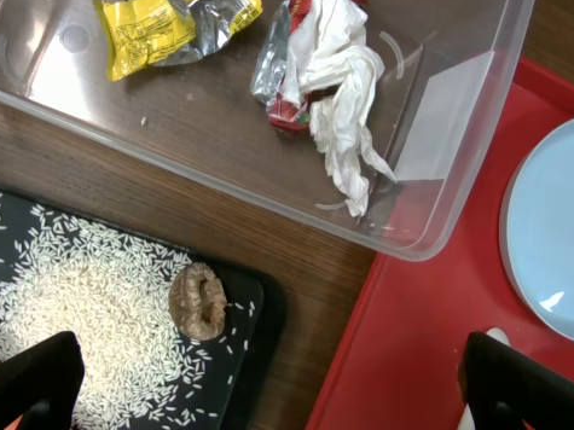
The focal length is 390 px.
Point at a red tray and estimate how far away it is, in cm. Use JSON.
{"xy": [436, 298], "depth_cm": 30.8}
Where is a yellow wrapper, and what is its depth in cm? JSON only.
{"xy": [146, 27], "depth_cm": 25.1}
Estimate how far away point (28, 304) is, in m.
0.26
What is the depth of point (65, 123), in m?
0.26
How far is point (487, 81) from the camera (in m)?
0.22
